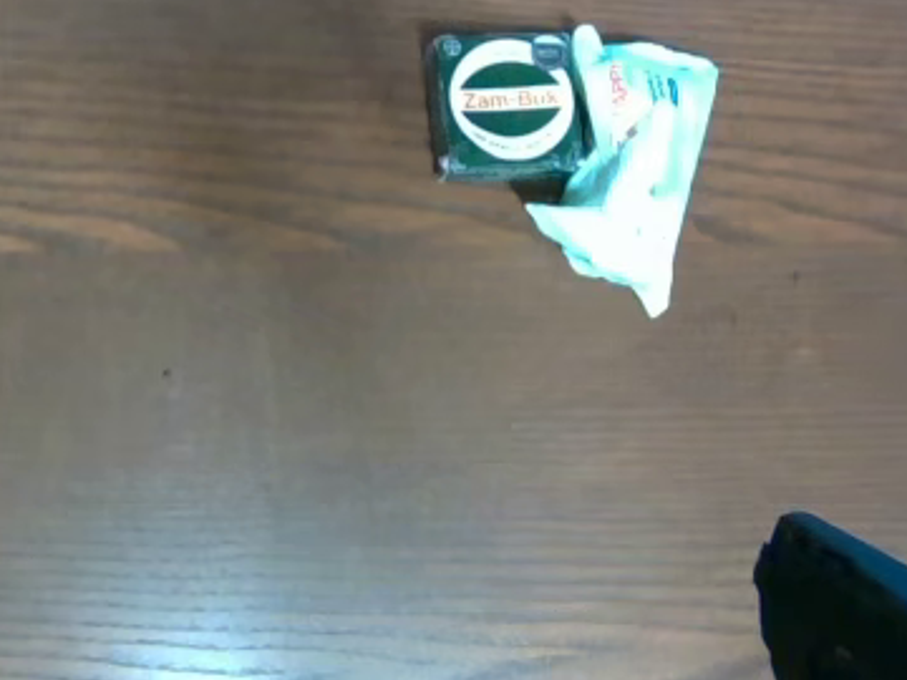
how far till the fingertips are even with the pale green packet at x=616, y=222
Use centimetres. 25.0
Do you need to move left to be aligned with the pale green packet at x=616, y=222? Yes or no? no
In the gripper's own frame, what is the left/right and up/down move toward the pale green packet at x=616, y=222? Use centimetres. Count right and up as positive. (11.0, -6.1)
